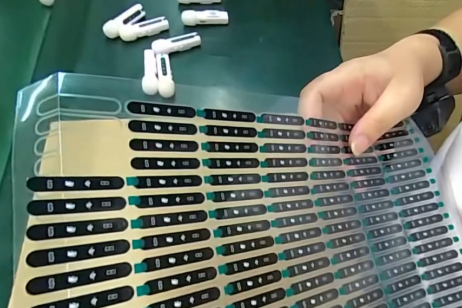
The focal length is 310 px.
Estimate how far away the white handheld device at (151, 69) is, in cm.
39.0
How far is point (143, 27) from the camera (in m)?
0.41
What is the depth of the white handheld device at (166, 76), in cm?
39.3
